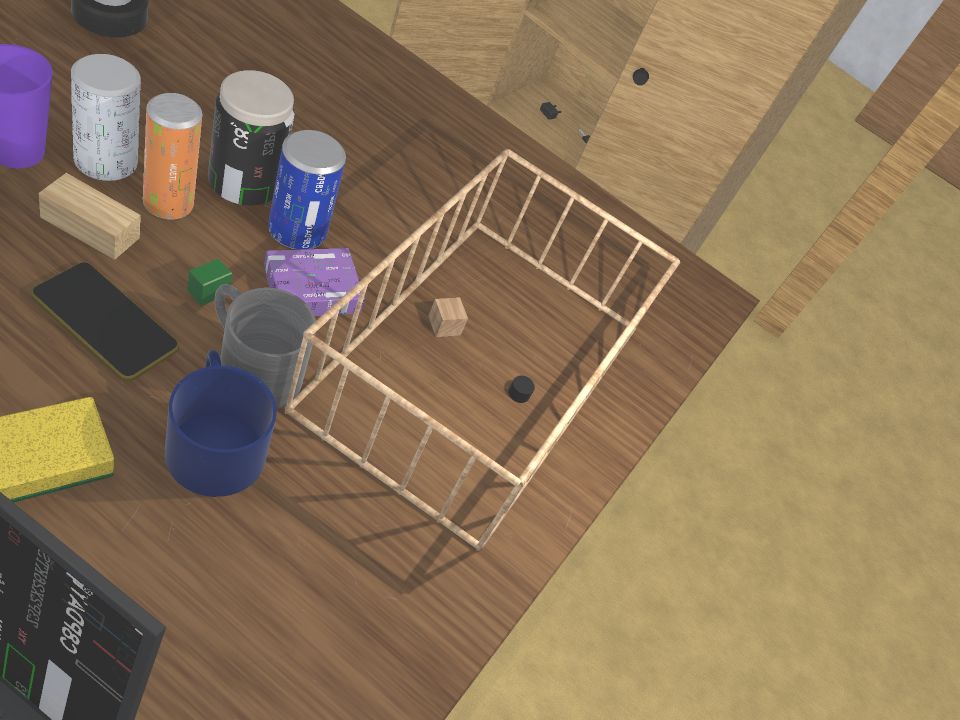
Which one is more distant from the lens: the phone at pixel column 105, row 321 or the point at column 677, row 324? point at column 677, row 324
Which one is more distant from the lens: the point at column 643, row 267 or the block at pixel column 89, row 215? point at column 643, row 267
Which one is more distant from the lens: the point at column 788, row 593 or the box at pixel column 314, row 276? point at column 788, row 593
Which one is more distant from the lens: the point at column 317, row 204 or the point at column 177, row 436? point at column 317, row 204
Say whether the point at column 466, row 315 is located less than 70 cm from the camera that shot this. no
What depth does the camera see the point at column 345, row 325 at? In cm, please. 102.6
